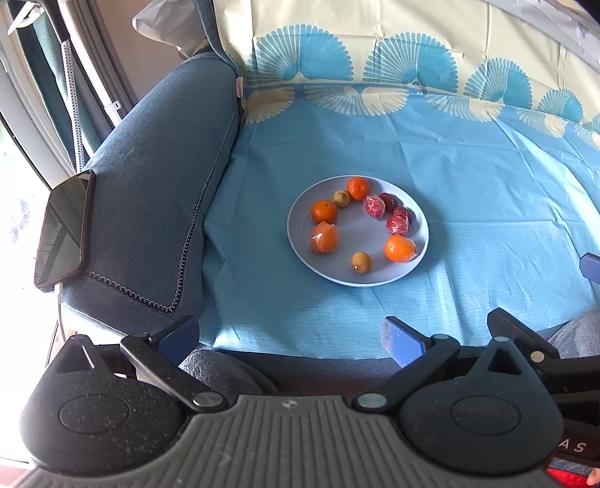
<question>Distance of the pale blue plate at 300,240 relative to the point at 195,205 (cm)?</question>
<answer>16.6</answer>
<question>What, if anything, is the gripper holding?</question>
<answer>Nothing</answer>
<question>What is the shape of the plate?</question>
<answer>Round</answer>
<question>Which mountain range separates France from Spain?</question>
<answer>The Pyrenees</answer>
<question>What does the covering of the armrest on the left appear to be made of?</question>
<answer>It appears to be made of fabric.</answer>
